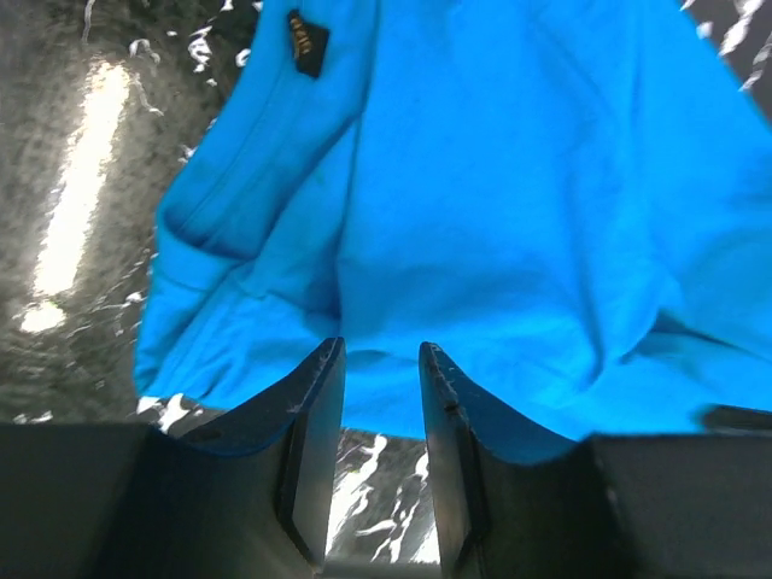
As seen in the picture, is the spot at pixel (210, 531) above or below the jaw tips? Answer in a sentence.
In the picture, the spot at pixel (210, 531) is below the jaw tips.
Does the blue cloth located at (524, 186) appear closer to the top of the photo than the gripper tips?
Yes.
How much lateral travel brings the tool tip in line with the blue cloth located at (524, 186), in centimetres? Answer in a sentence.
Measured left/right from the fingertips, the blue cloth located at (524, 186) sits 6.0 centimetres to the right.
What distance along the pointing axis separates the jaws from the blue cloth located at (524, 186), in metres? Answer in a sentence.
Along the gripper's pointing direction, the blue cloth located at (524, 186) lies ahead of the fingertips by 0.086 metres.
